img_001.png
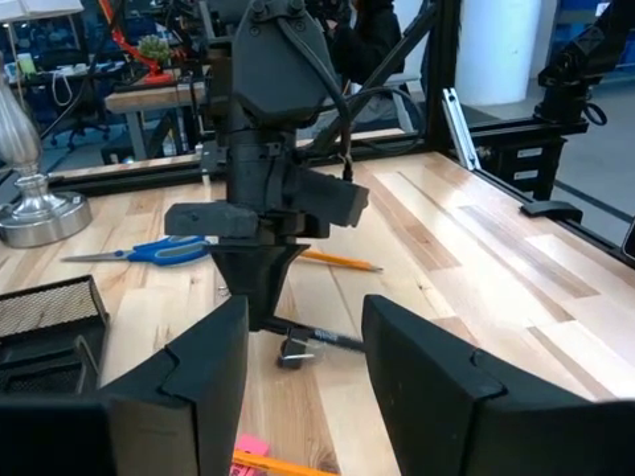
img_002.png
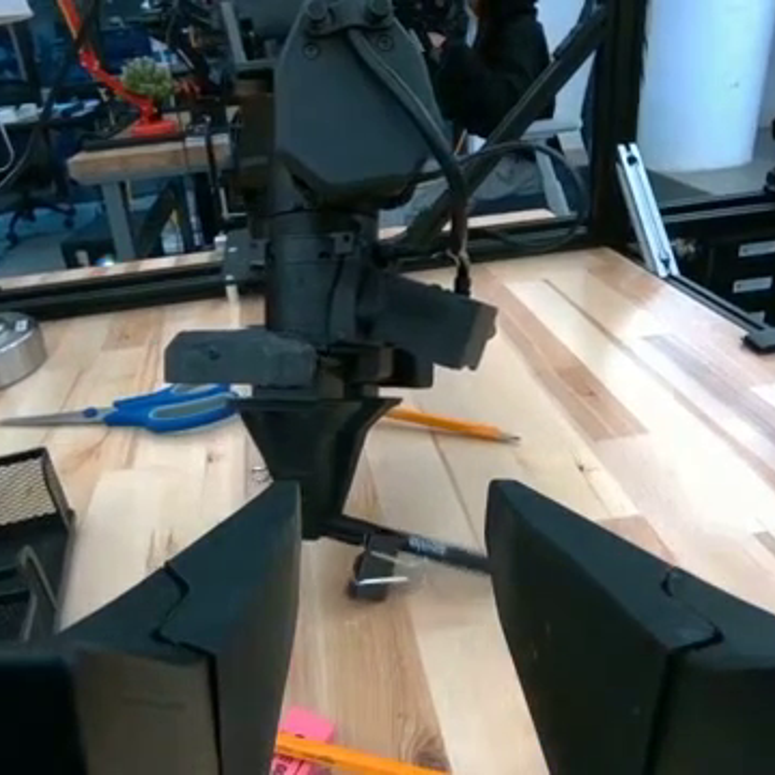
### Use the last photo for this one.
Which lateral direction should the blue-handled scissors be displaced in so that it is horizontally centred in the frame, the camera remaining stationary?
right

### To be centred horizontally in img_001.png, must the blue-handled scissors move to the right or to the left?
right

